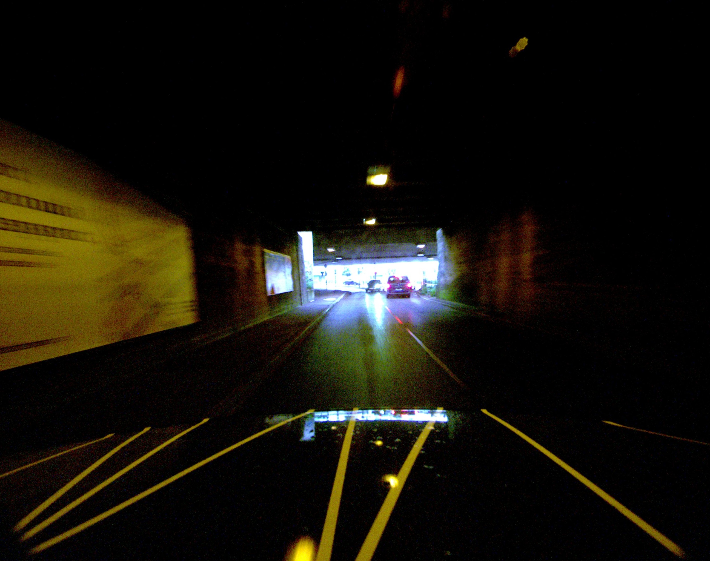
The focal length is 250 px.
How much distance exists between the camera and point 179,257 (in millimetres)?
4956

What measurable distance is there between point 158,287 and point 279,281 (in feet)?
21.6

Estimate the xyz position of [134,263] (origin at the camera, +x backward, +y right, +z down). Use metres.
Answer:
(-3.95, -3.52, -0.32)

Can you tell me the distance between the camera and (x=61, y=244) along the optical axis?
2985mm

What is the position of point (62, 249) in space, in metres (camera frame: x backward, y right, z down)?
(-3.01, -3.55, -0.41)

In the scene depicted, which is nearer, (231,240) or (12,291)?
(12,291)

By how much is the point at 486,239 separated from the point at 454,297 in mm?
4279

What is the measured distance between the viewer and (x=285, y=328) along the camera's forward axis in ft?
26.6

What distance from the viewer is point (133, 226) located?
13.0 ft

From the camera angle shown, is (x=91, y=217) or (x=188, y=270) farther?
(x=188, y=270)

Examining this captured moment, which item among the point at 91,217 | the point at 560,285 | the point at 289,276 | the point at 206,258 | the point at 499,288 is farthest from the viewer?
the point at 289,276

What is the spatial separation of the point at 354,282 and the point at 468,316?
138 feet

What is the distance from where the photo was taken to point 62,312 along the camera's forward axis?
2.97m

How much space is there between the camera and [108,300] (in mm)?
3508

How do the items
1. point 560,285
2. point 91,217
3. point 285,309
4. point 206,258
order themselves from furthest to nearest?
point 285,309
point 560,285
point 206,258
point 91,217

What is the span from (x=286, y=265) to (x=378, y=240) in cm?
1075

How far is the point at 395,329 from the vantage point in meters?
8.46

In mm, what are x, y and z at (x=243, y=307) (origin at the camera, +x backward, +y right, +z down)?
(-7570, -3413, 728)

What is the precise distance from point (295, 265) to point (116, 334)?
10.6 meters

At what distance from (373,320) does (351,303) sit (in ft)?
23.6

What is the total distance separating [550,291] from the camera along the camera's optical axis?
21.6 feet

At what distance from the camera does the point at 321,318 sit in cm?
1031

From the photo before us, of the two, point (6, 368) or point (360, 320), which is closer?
point (6, 368)
